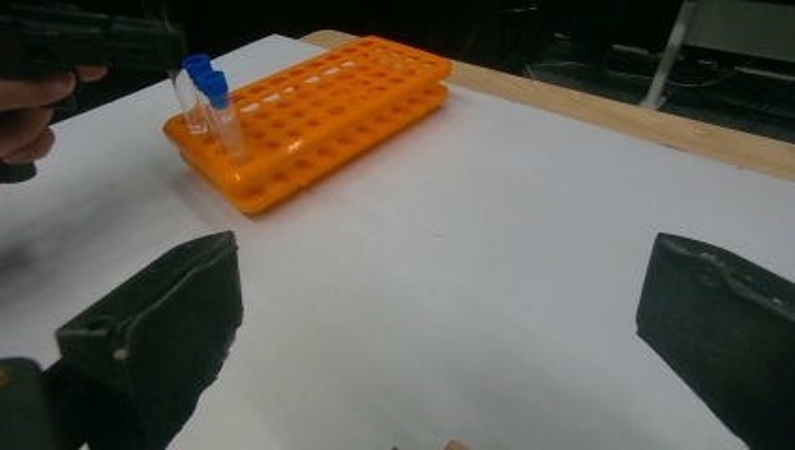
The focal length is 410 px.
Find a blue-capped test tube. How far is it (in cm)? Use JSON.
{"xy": [210, 81], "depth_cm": 24.4}
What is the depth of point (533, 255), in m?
0.273
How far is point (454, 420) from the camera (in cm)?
20.1
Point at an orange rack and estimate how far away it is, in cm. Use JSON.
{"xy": [327, 107], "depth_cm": 33.9}
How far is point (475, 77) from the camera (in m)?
0.503
